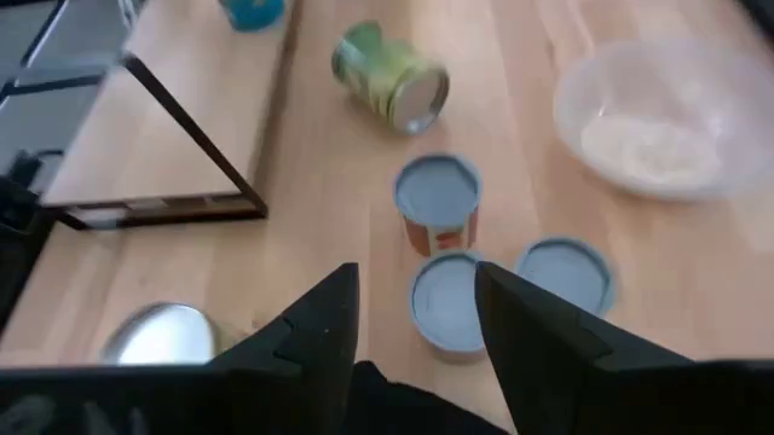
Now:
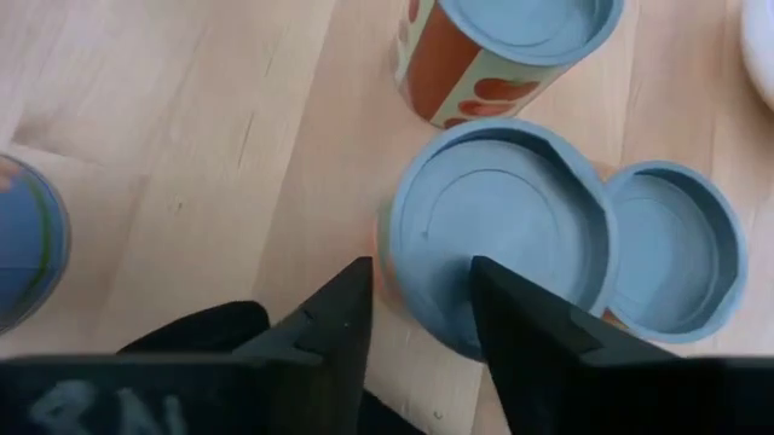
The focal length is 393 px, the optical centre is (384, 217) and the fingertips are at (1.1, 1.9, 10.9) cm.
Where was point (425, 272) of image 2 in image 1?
[434, 327]
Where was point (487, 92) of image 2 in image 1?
[443, 239]
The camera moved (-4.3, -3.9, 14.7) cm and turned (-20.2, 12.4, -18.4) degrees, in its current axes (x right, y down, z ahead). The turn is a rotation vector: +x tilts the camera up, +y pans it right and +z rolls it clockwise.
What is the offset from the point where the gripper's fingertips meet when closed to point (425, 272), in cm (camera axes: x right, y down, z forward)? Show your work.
Match in image 1: (434, 327)
Lens distortion: small
With the camera's turn undone = (434, 327) rotated by (20.2, -12.4, 18.4) degrees = (335, 184)
Disparity in x = 335 - 425 = -90 px
Pixels from centre = 335 - 384 = -49 px
Depth = (focal length · move right - pixels from centre · move ahead) / disparity = (393 · (-4.3) - (-49) · 14.7) / (-90) = (-1689.9 - (-720.3)) / (-90) = -969.6 / (-90) = 10.8 cm
Right of the camera = (x - centre x) · depth / focal length = (425 - 384) · 10.8 / 393 = 1.1 cm
Down from the camera = (y - centre y) · depth / focal length = (272 - 217) · 10.8 / 393 = 1.5 cm
From the fingertips = (right, down, depth) - fingertips = (1.1, 1.5, 10.8) - (1.1, 1.9, 10.9) = (0.0, -0.4, -0.1) cm
If I closed now, would that point be between the fingertips? yes
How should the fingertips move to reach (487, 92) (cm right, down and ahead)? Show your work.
Match in image 1: (443, 239)
Lens distortion: small
With the camera's turn undone = (443, 239) rotated by (20.2, -12.4, 18.4) degrees = (371, 104)
Disparity in x = 371 - 487 = -116 px
Pixels from centre = 371 - 384 = -13 px
Depth = (focal length · move right - pixels from centre · move ahead) / disparity = (393 · (-4.3) - (-13) · 14.7) / (-116) = (-1689.9 - (-191.1)) / (-116) = -1498.8 / (-116) = 12.9 cm
Right of the camera = (x - centre x) · depth / focal length = (487 - 384) · 12.9 / 393 = 3.4 cm
Down from the camera = (y - centre y) · depth / focal length = (92 - 217) · 12.9 / 393 = -4.1 cm
From the fingertips = (right, down, depth) - fingertips = (3.4, -4.1, 12.9) - (1.1, 1.9, 10.9) = (2.3, -6.0, 2.0) cm
If I closed now, would that point be between the fingertips? no
